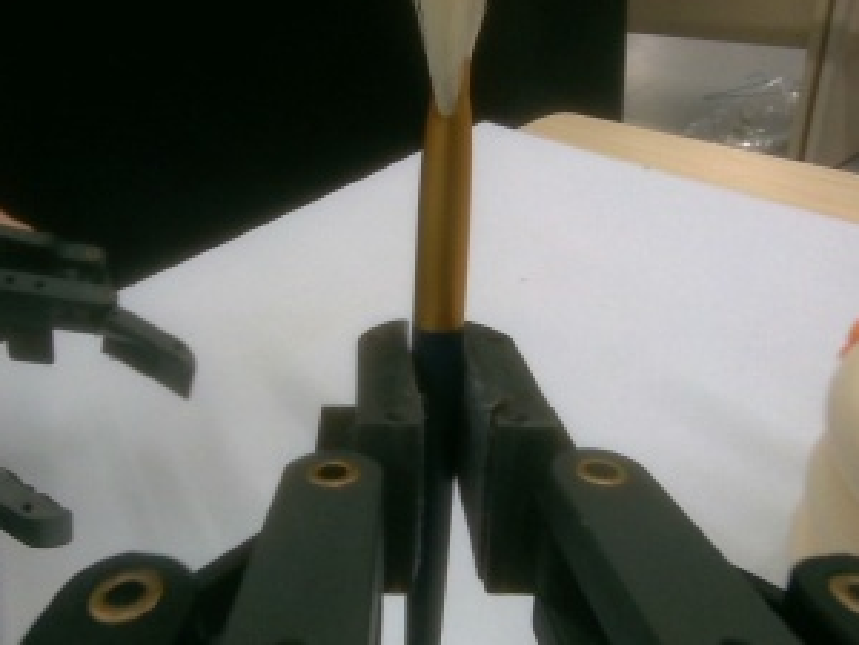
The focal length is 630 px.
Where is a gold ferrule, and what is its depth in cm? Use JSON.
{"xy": [442, 253], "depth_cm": 9.2}
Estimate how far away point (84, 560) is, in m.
0.29
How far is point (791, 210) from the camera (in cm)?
39.1
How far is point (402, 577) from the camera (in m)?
0.08
